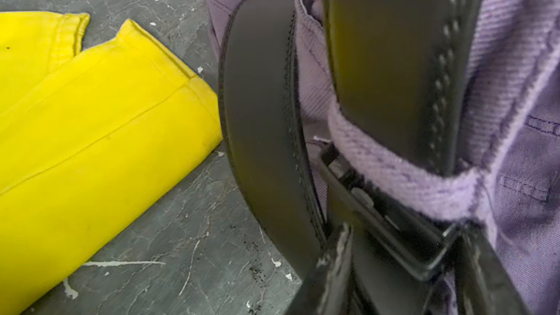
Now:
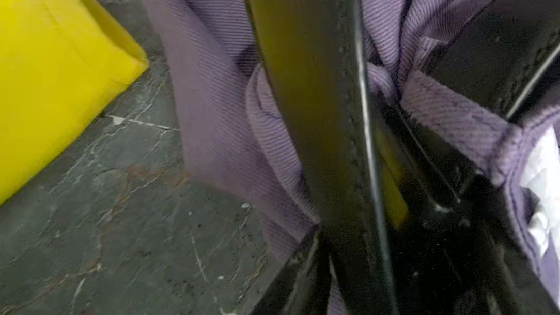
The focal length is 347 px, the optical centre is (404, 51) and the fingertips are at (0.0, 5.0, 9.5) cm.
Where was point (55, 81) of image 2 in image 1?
[193, 131]
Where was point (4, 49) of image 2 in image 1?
[168, 115]
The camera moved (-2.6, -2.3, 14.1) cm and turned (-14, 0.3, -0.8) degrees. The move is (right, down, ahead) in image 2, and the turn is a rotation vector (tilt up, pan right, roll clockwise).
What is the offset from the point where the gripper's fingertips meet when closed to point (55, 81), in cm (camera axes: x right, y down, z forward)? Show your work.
Same point in image 1: (193, 131)
Lens distortion: small
Corrected for the turn = (193, 131) rotated by (14, -0.3, 0.8) degrees = (195, 42)
Shift in x = 195 - 55 = 140 px
Pixels from centre = 195 - 404 = -209 px
Depth = (focal length · move right - pixels from centre · move ahead) / shift = (347 · (-2.6) - (-209) · 14.1) / 140 = (-902.2 - (-2946.9)) / 140 = 2044.7 / 140 = 14.6 cm
Right of the camera = (x - centre x) · depth / focal length = (55 - 404) · 14.6 / 347 = -14.7 cm
Down from the camera = (y - centre y) · depth / focal length = (81 - 51) · 14.6 / 347 = 1.3 cm
Offset = (right, down, depth) - fingertips = (-14.7, 1.3, 14.6) - (0.0, 5.0, 9.5) = (-14.7, -3.7, 5.1) cm
Between the fingers? no
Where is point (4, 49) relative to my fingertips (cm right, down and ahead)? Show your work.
Same point in image 1: (168, 115)
Lens distortion: small
Corrected for the turn = (168, 115) rotated by (14, -0.3, 0.8) degrees = (168, 26)
Shift in x = 168 - 4 = 164 px
Pixels from centre = 168 - 404 = -236 px
Depth = (focal length · move right - pixels from centre · move ahead) / shift = (347 · (-2.6) - (-236) · 14.1) / 164 = (-902.2 - (-3327.6)) / 164 = 2425.4 / 164 = 14.8 cm
Right of the camera = (x - centre x) · depth / focal length = (4 - 404) · 14.8 / 347 = -17.1 cm
Down from the camera = (y - centre y) · depth / focal length = (49 - 51) · 14.8 / 347 = -0.1 cm
Offset = (right, down, depth) - fingertips = (-17.1, -0.1, 14.8) - (0.0, 5.0, 9.5) = (-17.1, -5.1, 5.3) cm
Between the fingers? no
